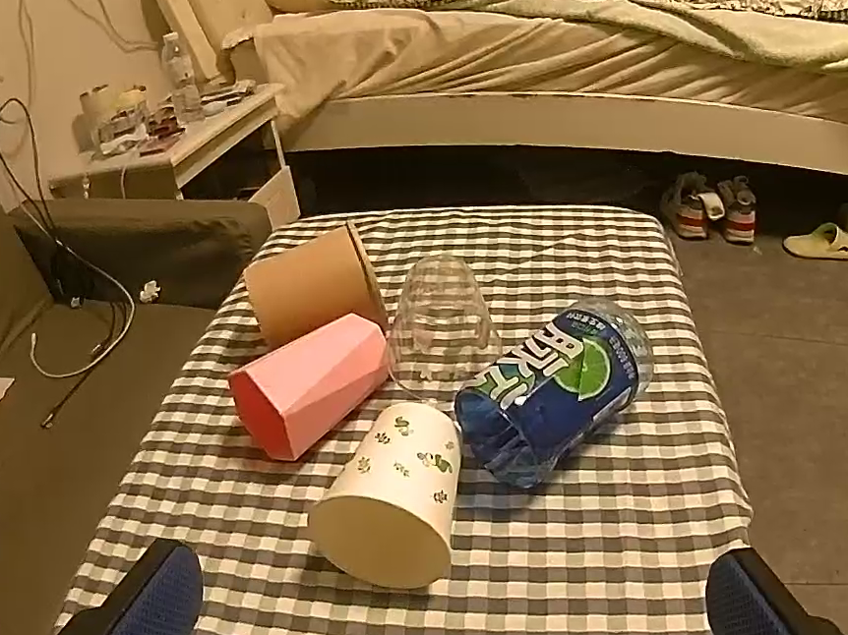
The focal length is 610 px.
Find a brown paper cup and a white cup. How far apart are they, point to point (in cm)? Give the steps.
Brown paper cup: at (318, 282), depth ≈ 40.9 cm
White cup: at (384, 521), depth ≈ 27.2 cm
Gap in the image plane ≈ 14.5 cm
Depth gap = 40.9 - 27.2 = 13.7 cm
Total distance = sqrt(gap in the image plane^2 + depth gap^2) = sqrt(14.5^2 + 13.7^2) = 19.9 cm
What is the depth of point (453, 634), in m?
0.281
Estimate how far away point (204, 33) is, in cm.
135.6
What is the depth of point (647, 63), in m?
1.216
